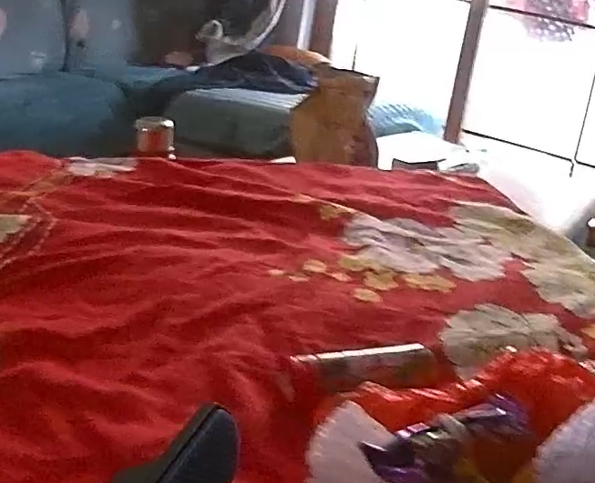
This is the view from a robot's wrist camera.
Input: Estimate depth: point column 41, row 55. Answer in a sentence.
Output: It's about 2.343m away.
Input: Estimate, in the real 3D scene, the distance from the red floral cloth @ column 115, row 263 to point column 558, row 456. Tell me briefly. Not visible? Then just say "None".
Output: About 0.364m, straight-line.
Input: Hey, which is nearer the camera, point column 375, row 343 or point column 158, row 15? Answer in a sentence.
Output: That's point column 375, row 343.
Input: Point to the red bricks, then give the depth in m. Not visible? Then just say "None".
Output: None
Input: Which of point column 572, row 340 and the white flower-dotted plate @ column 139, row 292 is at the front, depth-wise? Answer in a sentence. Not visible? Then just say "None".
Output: None
